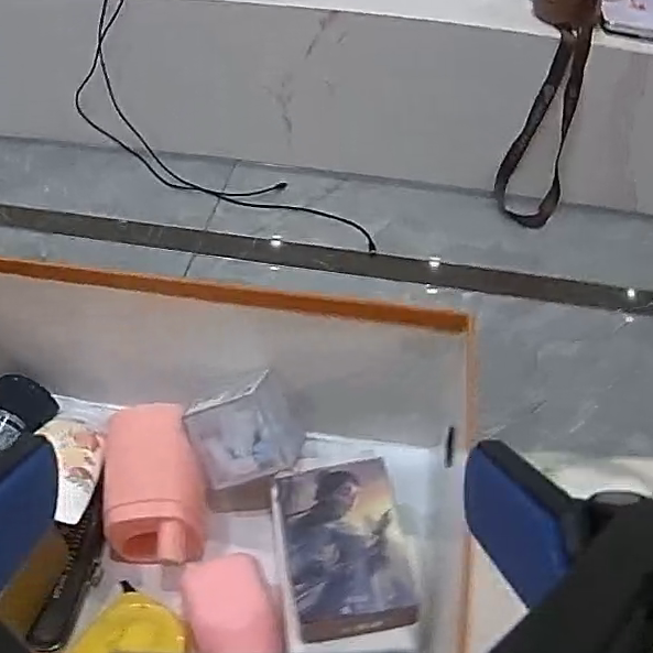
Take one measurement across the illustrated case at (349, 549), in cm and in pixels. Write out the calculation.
Actual size ≈ 5.7 cm
Edges: (286, 561), (406, 539)
Apparent size = sqrt((406 - 286)^2 + (561 - 539)^2) = 122 px
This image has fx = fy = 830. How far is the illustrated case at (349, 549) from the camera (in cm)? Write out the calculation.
Depth = focal length * actual size / apparent size = 830 * 5.7 / 122 = 38.8 cm
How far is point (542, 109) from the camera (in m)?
1.214
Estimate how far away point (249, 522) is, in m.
0.434
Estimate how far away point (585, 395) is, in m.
1.002
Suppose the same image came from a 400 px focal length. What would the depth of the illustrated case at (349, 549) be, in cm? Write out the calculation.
Depth = focal length * actual size / apparent size = 400 * 5.7 / 122 = 18.7 cm
